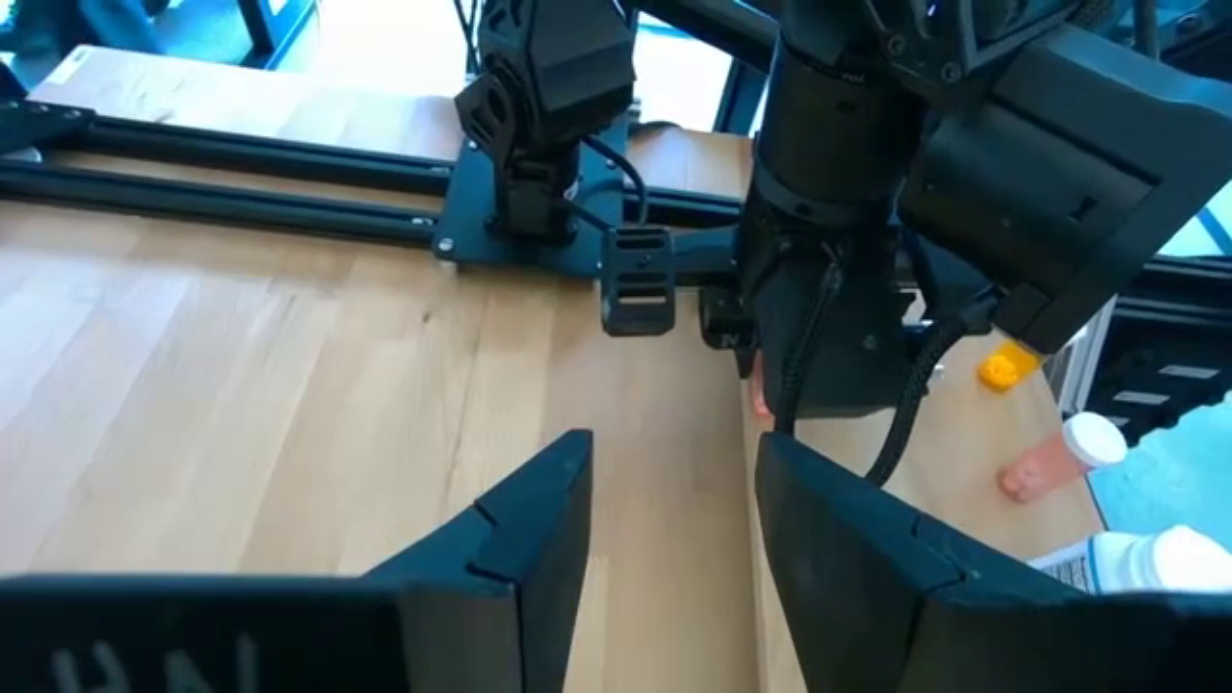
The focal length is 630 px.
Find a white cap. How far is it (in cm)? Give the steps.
Location: (1092, 434)
Edges: (1072, 418), (1117, 463)
Size in pixels = √((1117 − 1072)² + (463 − 418)²) = 64 px
Physical size ≈ 2.8 cm
Distance = focal length × physical size / size in pixels = 630 × 2.8 / 64 = 27.6 cm
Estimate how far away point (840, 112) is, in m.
0.20
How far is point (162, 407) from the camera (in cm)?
34.4
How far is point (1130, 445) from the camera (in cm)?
58.6
